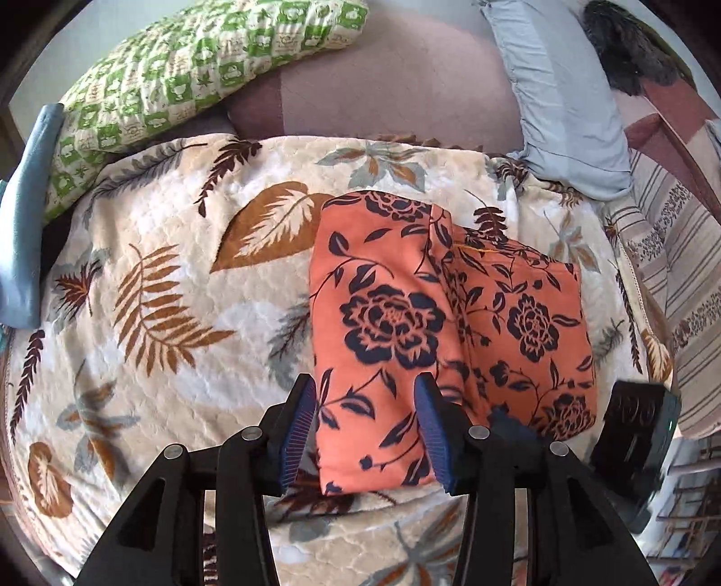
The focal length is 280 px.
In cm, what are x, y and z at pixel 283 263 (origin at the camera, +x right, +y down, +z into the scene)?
(-9.7, -5.4, 32.7)

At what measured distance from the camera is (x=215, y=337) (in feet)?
0.94

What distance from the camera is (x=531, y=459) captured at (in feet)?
0.22

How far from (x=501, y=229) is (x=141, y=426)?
579mm

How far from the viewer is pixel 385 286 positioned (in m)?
0.25

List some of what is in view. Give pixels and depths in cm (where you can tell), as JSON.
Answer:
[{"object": "green checked pillow", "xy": [203, 68]}, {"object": "leaf-patterned blanket", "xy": [158, 293], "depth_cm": 28.9}, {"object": "grey-blue pillow", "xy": [554, 99]}, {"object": "mauve cushion", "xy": [383, 86], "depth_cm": 36.4}, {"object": "blue cloth", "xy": [27, 217]}]

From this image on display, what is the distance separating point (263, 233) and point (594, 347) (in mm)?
546

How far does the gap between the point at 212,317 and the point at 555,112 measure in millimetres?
630

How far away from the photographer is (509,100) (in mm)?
379

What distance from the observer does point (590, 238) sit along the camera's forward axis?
1.469ft

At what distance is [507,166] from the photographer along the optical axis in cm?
45.7

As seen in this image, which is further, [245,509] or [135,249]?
[135,249]

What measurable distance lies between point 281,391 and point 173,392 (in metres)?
0.13

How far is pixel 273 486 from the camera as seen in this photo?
2.58 inches

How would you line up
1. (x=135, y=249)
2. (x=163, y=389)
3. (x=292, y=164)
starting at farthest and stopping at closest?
(x=292, y=164) → (x=135, y=249) → (x=163, y=389)

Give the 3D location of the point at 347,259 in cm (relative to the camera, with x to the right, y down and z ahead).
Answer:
(-1.5, -4.6, 26.0)

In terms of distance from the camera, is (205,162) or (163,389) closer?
(163,389)

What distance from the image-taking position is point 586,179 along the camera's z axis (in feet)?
1.24
